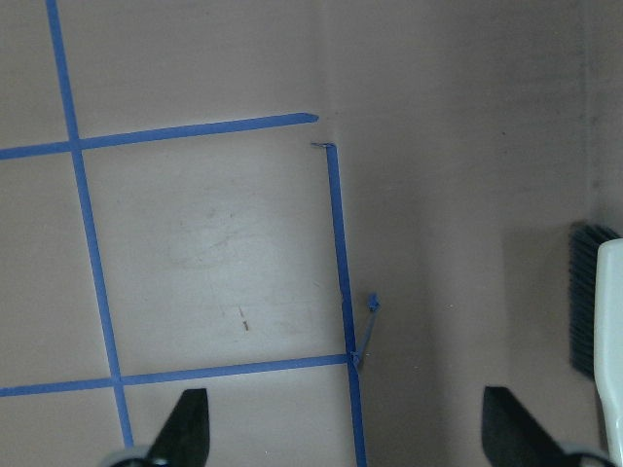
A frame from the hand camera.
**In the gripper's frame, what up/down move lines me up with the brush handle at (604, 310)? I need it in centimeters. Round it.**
3 centimeters down

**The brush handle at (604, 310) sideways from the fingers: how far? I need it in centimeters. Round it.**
24 centimeters to the right

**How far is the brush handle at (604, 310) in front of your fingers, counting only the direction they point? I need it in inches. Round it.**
9 inches

